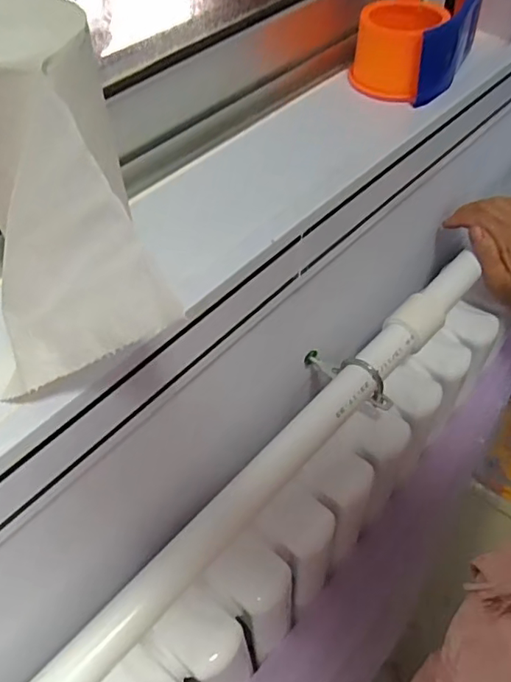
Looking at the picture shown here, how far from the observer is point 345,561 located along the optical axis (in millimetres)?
620

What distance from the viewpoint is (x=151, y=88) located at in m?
0.397

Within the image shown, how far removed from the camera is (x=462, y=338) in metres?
0.606

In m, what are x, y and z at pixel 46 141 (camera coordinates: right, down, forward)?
(-0.084, -0.080, 0.232)

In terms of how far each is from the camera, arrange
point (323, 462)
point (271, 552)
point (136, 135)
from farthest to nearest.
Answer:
1. point (323, 462)
2. point (271, 552)
3. point (136, 135)

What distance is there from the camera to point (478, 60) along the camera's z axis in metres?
0.514

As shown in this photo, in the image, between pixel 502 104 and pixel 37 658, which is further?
pixel 502 104

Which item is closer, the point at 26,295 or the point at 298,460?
the point at 26,295

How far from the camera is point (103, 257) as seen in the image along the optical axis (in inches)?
9.53

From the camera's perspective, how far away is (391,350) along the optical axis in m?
0.512

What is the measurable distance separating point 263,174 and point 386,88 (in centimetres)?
14.5

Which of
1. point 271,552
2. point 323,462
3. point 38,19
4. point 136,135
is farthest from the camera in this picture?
point 323,462

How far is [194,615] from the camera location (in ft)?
1.408

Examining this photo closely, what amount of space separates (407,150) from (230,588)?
0.377m

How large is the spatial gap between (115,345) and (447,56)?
38.8 centimetres

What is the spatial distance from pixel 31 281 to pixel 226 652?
1.066ft

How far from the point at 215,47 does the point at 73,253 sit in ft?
0.877

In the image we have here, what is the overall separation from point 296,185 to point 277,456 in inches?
8.46

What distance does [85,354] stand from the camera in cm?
26.1

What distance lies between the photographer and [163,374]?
34.7cm

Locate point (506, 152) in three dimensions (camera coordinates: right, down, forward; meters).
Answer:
(0.299, -0.225, 0.681)

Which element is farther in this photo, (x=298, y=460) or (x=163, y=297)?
(x=298, y=460)

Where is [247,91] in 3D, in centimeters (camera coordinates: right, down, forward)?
(-0.6, -20.5, 47.3)
